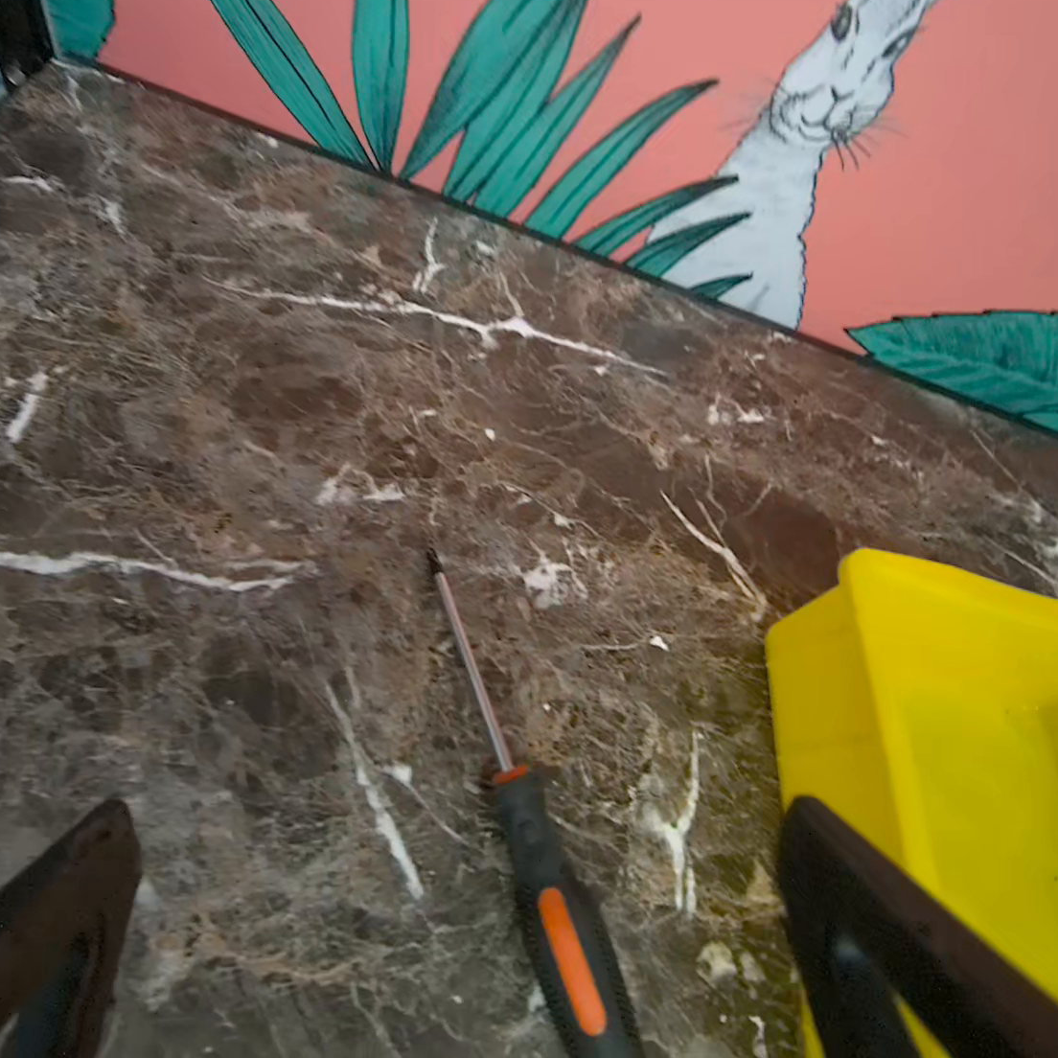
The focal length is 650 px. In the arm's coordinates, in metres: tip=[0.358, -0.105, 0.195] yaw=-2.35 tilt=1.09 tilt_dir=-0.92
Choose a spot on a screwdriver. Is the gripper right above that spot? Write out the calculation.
Screwdriver: pixel (558, 908)
Spot straight below the gripper: (328, 905)
Offset right in the picture ≈ 0.079 m
Offset up in the picture ≈ -0.002 m
Picture right, in the arm's axes = (cos(yaw), sin(yaw)) = (cos(-2.35), sin(-2.35)) = (-0.703, -0.711)
Picture up, in the arm's axes = (-sin(yaw), cos(yaw)) = (0.711, -0.703)
Move = offset right * picture right + offset up * picture up = 0.079 * (-0.703, -0.711) + (-0.002) * (0.711, -0.703) = (-0.057, -0.055) m
Goal = tip + move = (0.358, -0.105) + (-0.057, -0.055) = (0.301, -0.160) m
Distance to move = sqrt((-0.057)^2 + (-0.055)^2) = 0.079 m
Lined up (within 0.02 m)? 0.079 >= 0.02, so no
